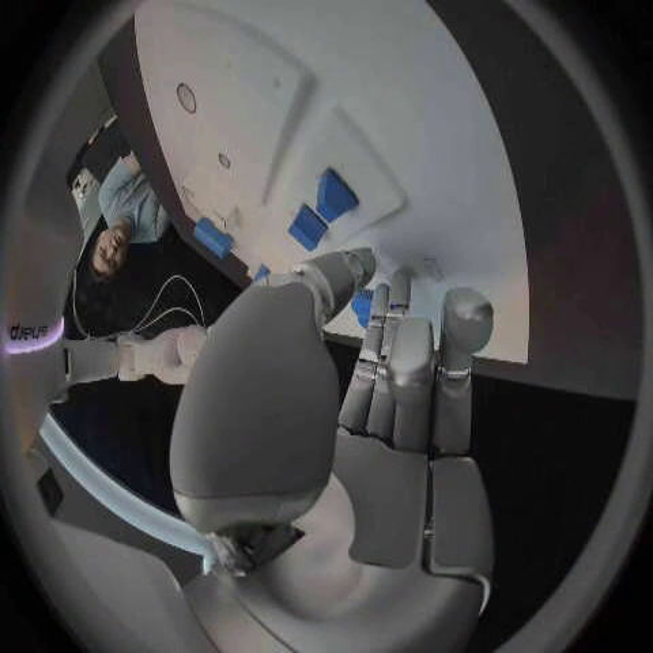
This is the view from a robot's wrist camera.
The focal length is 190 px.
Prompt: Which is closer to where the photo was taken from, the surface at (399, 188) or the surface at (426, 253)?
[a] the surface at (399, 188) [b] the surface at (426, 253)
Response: a

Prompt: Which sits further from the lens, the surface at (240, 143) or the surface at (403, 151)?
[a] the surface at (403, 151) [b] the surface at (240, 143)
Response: b

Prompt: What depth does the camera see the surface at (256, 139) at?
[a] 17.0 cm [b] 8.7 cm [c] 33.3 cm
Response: b

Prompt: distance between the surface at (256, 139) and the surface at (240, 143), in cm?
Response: 1.8 cm

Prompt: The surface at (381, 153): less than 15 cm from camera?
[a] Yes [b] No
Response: a

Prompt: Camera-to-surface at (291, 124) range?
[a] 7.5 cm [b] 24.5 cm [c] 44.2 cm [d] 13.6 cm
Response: a

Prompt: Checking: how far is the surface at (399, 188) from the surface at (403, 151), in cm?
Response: 1.7 cm

